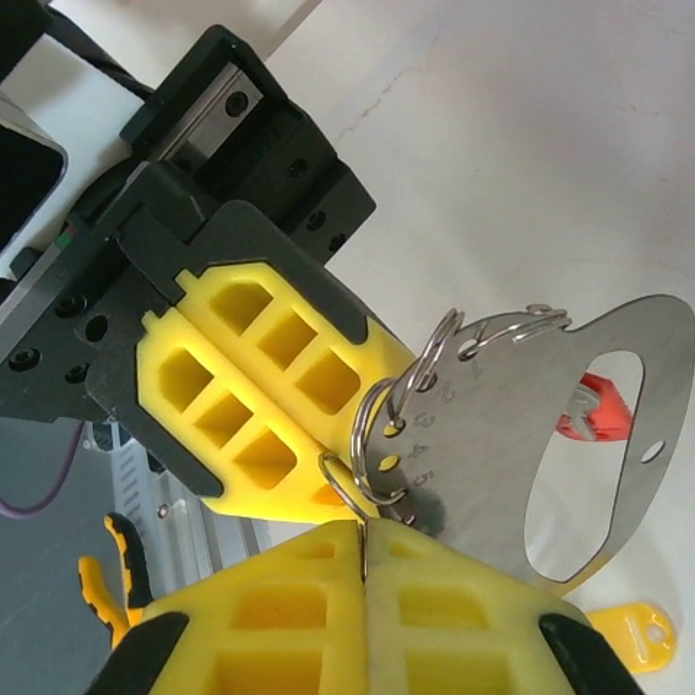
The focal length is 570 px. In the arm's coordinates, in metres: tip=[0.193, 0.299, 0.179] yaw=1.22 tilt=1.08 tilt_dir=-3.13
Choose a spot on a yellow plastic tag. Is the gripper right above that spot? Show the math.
Yellow plastic tag: at (637, 630)
Spot straight below the gripper: (608, 612)
Gap right in the image ≈ 0.009 m
Gap up in the image ≈ -0.006 m
Image right, in the arm's axes = (cos(yaw), sin(yaw)) = (cos(1.22), sin(1.22)) = (0.344, 0.939)
Image up, in the arm's axes = (-sin(yaw), cos(yaw)) = (-0.939, 0.344)
Move = gap right · image right + gap up · image up = 0.009 · (0.344, 0.939) + (-0.006) · (-0.939, 0.344) = (0.009, 0.006) m
Goal = tip + move = (0.193, 0.299) + (0.009, 0.006) = (0.202, 0.305) m
Distance to move = √(0.009² + 0.006²) = 0.011 m
Lined up (within 0.02 m)? 0.011 < 0.02, so yes
